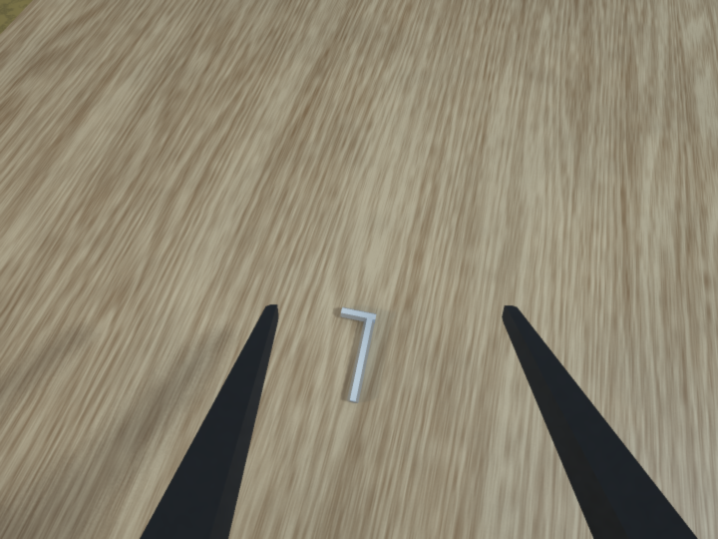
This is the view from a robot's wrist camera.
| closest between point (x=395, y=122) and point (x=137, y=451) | point (x=137, y=451) |
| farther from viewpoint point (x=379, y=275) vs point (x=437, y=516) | point (x=379, y=275) |
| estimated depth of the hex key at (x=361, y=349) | 23.0 cm |
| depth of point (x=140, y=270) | 25.3 cm |
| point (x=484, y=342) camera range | 23.9 cm |
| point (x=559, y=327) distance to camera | 24.3 cm |
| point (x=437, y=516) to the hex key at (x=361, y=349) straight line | 8.5 cm |
